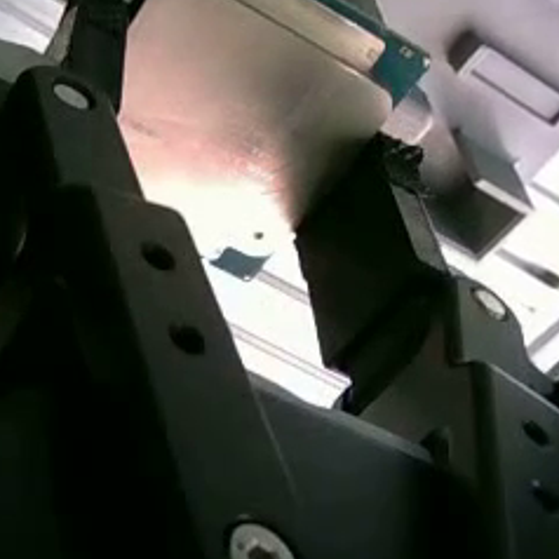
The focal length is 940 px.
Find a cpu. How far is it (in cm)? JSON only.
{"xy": [245, 95], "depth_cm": 14.1}
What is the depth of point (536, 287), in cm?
48.7
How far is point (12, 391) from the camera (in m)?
0.08
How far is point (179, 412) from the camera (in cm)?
7.0
